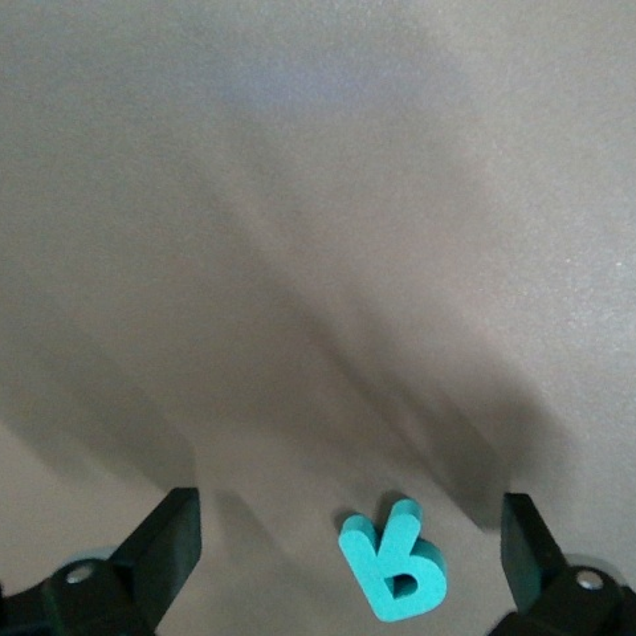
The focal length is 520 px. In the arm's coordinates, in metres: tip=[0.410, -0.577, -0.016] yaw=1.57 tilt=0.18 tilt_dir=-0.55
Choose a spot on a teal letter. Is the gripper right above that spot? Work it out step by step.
Teal letter: pixel (399, 573)
Spot straight below the gripper: (352, 517)
Error right in the picture ≈ 0.016 m
Error up in the picture ≈ -0.008 m
Picture right, in the arm's axes = (cos(yaw), sin(yaw)) = (cos(1.57), sin(1.57)) = (0.001, 1.000)
Picture up, in the arm's axes = (-sin(yaw), cos(yaw)) = (-1.000, 0.001)
Move = error right × picture right + error up × picture up = 0.016 × (0.001, 1.000) + (-0.008) × (-1.000, 0.001) = (0.008, 0.016) m
Goal = tip + move = (0.410, -0.577) + (0.008, 0.016) = (0.418, -0.561) m
Distance to move = √(0.008² + 0.016²) = 0.018 m
Lined up (within 0.02 m)? 0.018 < 0.02, so yes
